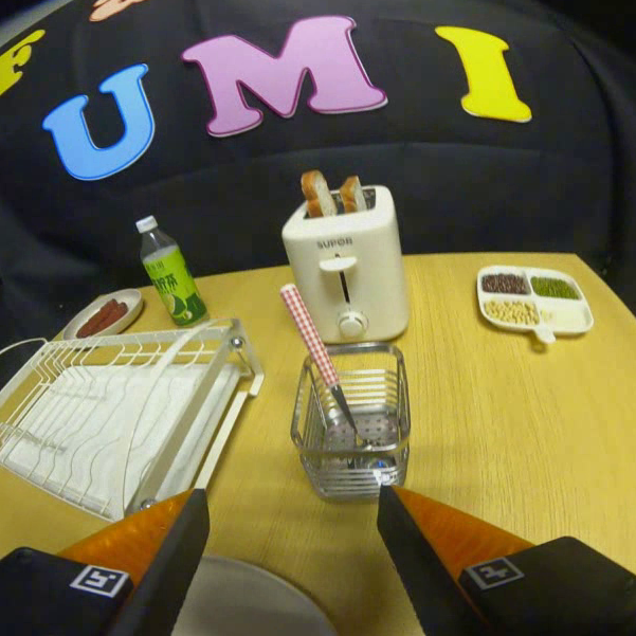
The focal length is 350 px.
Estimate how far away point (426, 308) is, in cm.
43.1
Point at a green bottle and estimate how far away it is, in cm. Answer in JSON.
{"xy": [161, 255], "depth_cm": 44.5}
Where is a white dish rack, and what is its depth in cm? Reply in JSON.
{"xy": [109, 416], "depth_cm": 39.8}
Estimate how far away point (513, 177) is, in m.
0.485
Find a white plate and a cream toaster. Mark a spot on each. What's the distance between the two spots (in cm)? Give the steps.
White plate: pixel (128, 294), depth ≈ 70.0 cm
Cream toaster: pixel (344, 252), depth ≈ 31.7 cm
Offset across the image ≈ 42.1 cm
Depth offset = 70.0 − 31.7 = 38.3 cm
Distance = √(offset across the image² + depth offset²) = √(42.1² + 38.3²) = 56.9 cm
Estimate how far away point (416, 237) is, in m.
0.631
